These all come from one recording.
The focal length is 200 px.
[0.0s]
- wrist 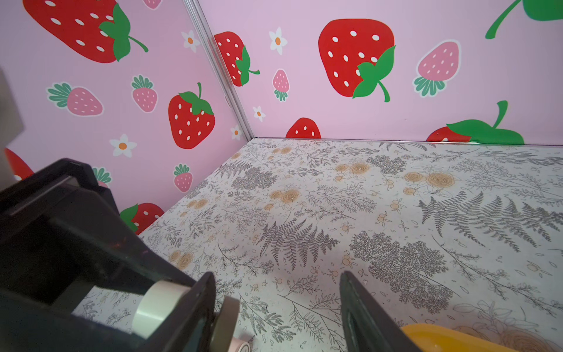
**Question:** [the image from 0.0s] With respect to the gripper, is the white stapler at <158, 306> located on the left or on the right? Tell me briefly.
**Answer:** Relative to the end effector, the white stapler at <158, 306> falls on the left.

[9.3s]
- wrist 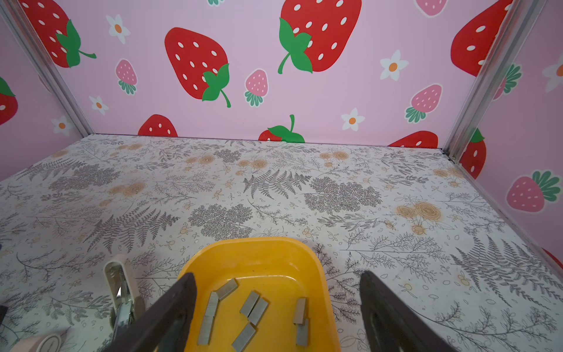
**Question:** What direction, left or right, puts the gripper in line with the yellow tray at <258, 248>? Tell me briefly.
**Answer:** To bring the tool in line with the yellow tray at <258, 248>, nudge it left.

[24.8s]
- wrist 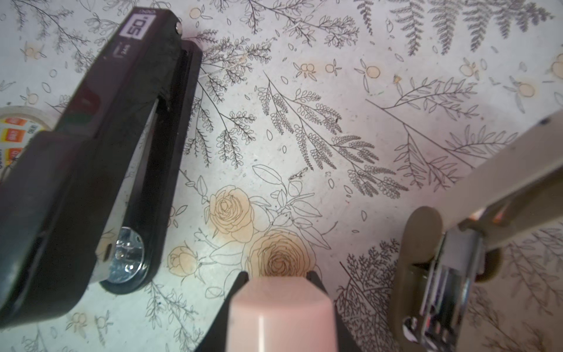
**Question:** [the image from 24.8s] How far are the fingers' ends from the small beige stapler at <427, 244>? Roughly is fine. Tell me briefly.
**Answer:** The distance separating the small beige stapler at <427, 244> from the fingertips is 7 cm.

